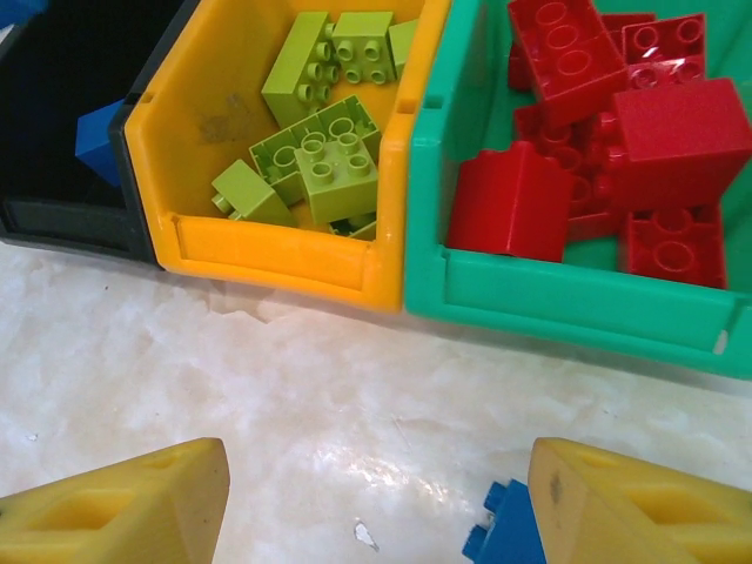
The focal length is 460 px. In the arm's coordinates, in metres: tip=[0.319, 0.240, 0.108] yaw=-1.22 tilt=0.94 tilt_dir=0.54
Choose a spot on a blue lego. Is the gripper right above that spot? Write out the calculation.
Blue lego: at (510, 541)
Spot straight below the gripper: (443, 488)
Offset right in the image ≈ 0.024 m
Offset up in the image ≈ -0.017 m
Image right, in the arm's axes = (cos(yaw), sin(yaw)) = (cos(-1.22), sin(-1.22)) = (0.344, -0.939)
Image up, in the arm's axes = (-sin(yaw), cos(yaw)) = (0.939, 0.344)
Move = offset right * image right + offset up * image up = 0.024 * (0.344, -0.939) + (-0.017) * (0.939, 0.344) = (-0.008, -0.028) m
Target = tip + move = (0.319, 0.240) + (-0.008, -0.028) = (0.311, 0.212) m
Distance to move = sqrt((-0.008)^2 + (-0.028)^2) = 0.029 m
Lined up (within 0.02 m)? 0.029 >= 0.02, so no
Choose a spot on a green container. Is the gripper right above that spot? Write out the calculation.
Green container: at (581, 302)
Spot straight below the gripper: (443, 488)
Offset right in the image ≈ 0.056 m
Offset up in the image ≈ 0.055 m
Image right, in the arm's axes = (cos(yaw), sin(yaw)) = (cos(-1.22), sin(-1.22)) = (0.344, -0.939)
Image up, in the arm's axes = (-sin(yaw), cos(yaw)) = (0.939, 0.344)
Move = offset right * image right + offset up * image up = 0.056 * (0.344, -0.939) + 0.055 * (0.939, 0.344) = (0.071, -0.034) m
Target = tip + move = (0.319, 0.240) + (0.071, -0.034) = (0.390, 0.206) m
Distance to move = sqrt(0.071^2 + (-0.034)^2) = 0.079 m
Lined up (within 0.02 m)? 0.079 >= 0.02, so no
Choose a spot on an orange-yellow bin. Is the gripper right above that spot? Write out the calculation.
Orange-yellow bin: at (196, 120)
Spot straight below the gripper: (443, 488)
Offset right in the image ≈ -0.095 m
Offset up in the image ≈ 0.155 m
Image right, in the arm's axes = (cos(yaw), sin(yaw)) = (cos(-1.22), sin(-1.22)) = (0.344, -0.939)
Image up, in the arm's axes = (-sin(yaw), cos(yaw)) = (0.939, 0.344)
Move = offset right * image right + offset up * image up = -0.095 * (0.344, -0.939) + 0.155 * (0.939, 0.344) = (0.113, 0.143) m
Target = tip + move = (0.319, 0.240) + (0.113, 0.143) = (0.432, 0.383) m
Distance to move = sqrt(0.113^2 + 0.143^2) = 0.182 m
Lined up (within 0.02 m)? 0.182 >= 0.02, so no
